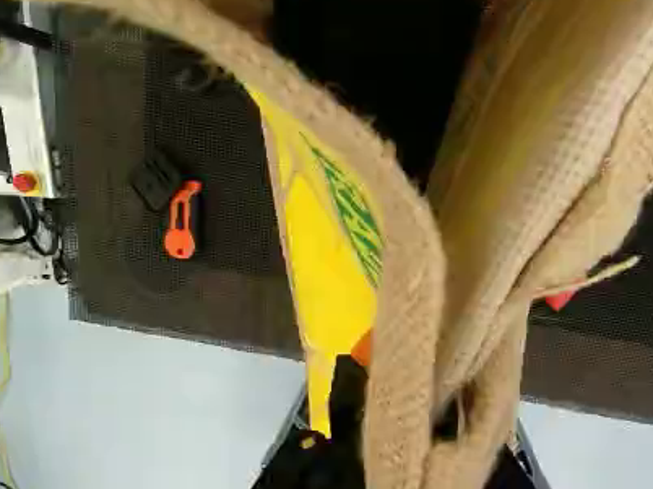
Query: Distance of the point at <249, 216> relative to the point at <164, 276>? In centimetres, please. Digits only.
Result: 15.8
Query: I'd like the distance from the camera to the point at <153, 226>. In centimetres, please. Digits only.
Result: 58.0
Query: Depth estimate for the point at <73, 263>, please. In centimetres, please. Digits only.
Result: 61.9
Query: If I drew a straight line from the point at <73, 263> to the point at <262, 415>, how long would it be? In centimetres, please. Digits only.
Result: 98.8
